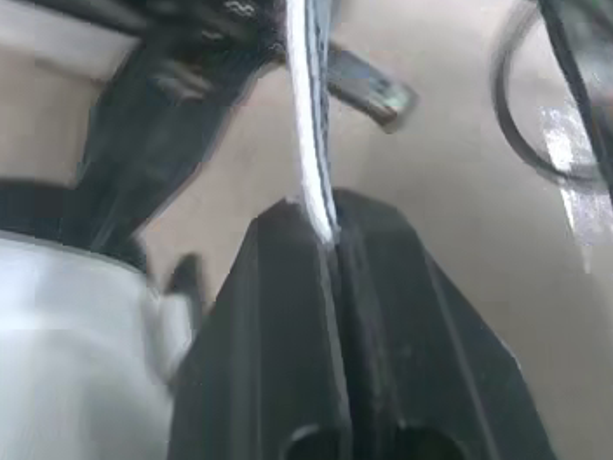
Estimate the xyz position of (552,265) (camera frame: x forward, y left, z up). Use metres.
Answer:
(0.296, -0.104, -0.014)

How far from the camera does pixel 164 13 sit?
0.567 feet

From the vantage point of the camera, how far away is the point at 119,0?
0.186 m

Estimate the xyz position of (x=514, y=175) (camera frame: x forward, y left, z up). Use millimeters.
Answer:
(325, -97, 27)

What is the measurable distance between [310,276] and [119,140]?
0.108 m

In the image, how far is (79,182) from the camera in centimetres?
16.0

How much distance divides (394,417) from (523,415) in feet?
0.039

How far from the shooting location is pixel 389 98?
7.72 inches

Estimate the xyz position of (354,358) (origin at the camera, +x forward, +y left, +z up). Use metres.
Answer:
(0.067, -0.005, -0.012)

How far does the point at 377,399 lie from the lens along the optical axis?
0.062 metres

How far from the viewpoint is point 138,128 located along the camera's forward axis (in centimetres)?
16.7

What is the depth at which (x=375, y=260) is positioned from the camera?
72 millimetres

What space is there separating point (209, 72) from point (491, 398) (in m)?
0.135

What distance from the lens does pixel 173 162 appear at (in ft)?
0.555

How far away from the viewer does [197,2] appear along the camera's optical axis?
169 millimetres

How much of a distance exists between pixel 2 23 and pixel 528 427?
0.244 m
